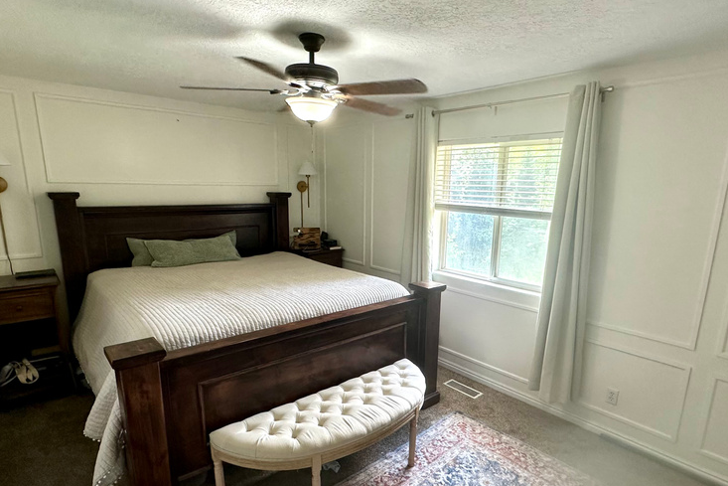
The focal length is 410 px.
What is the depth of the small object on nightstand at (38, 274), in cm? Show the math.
Endpoints: (13, 276), (56, 272)
Actual size ≈ 32.4 cm
Size in the image = √((56 - 13)² + (276 - 272)²) = 43 px
Distance = focal length · actual size / size in the image = 410 · 32.4 / 43 = 308.9 cm
